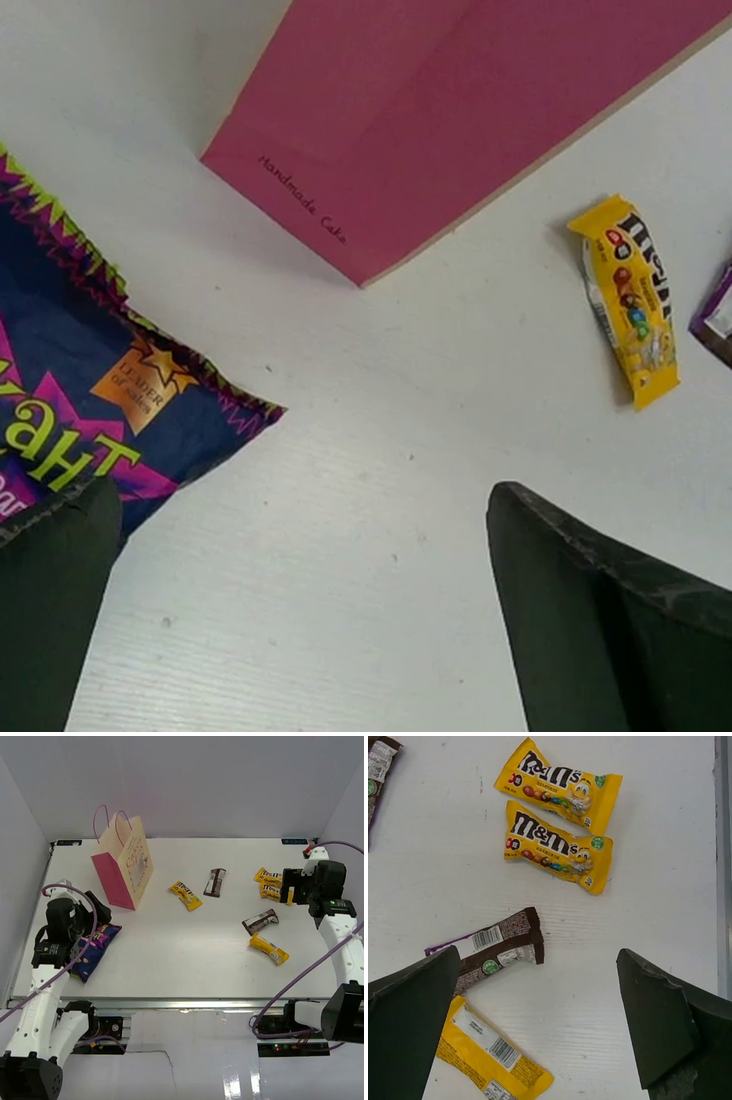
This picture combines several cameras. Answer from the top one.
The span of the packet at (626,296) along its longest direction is 5.3 in.
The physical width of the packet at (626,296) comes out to 1.9 in.
